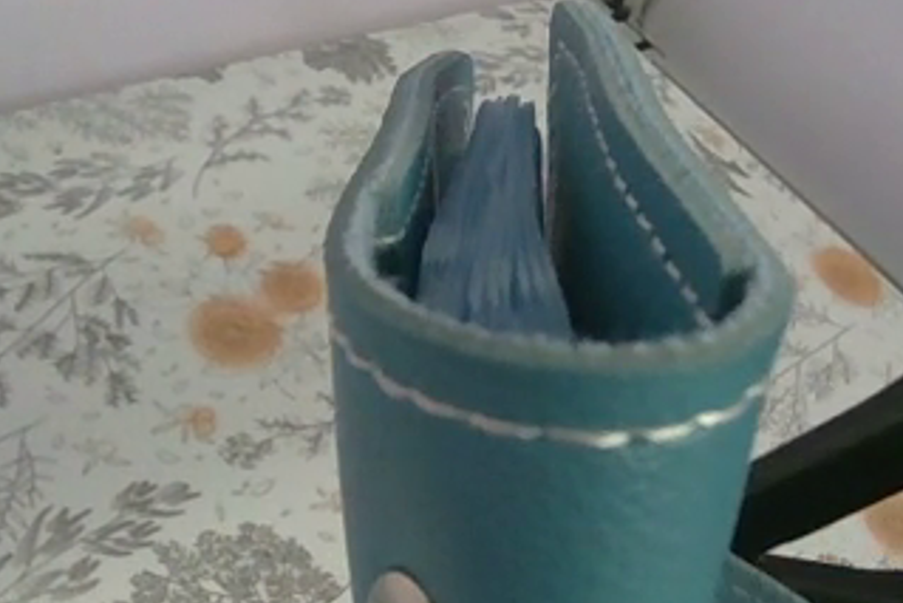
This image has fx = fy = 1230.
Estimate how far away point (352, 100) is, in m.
0.663
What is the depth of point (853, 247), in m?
0.748
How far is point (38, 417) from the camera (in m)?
0.473
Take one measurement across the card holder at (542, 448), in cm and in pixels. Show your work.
Physical size ≈ 1.8 cm
Edge pixels: (348, 556), (736, 511)
Size in the image = √((736 − 348)² + (556 − 511)²) = 391 px
